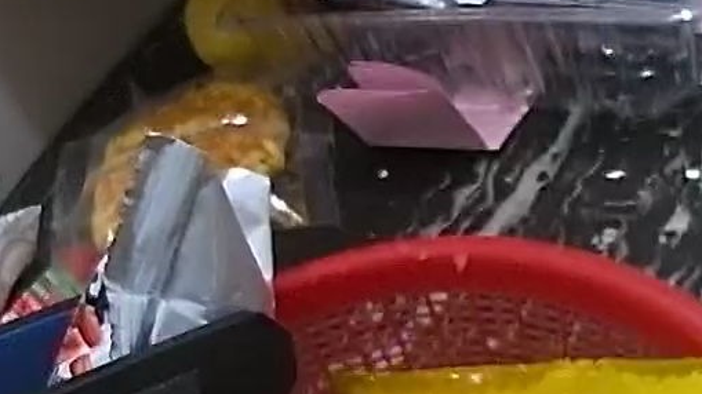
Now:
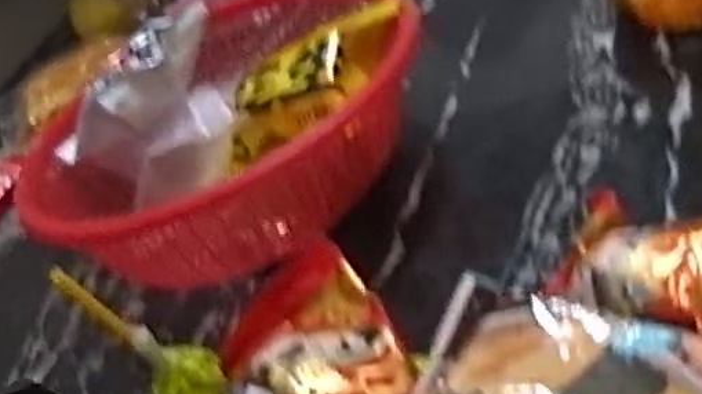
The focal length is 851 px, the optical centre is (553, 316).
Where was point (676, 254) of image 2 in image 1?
out of view
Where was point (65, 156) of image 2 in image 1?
out of view
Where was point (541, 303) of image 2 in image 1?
out of view
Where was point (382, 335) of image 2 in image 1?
out of view
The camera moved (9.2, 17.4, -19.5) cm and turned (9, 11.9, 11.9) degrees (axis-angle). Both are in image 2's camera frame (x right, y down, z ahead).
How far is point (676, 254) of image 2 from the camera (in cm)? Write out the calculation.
Same point in image 1: out of view, so can't triangulate
Estimated depth ≈ 22.7 cm
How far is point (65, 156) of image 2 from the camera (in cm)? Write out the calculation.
Same point in image 1: out of view, so can't triangulate
Estimated depth ≈ 31.7 cm
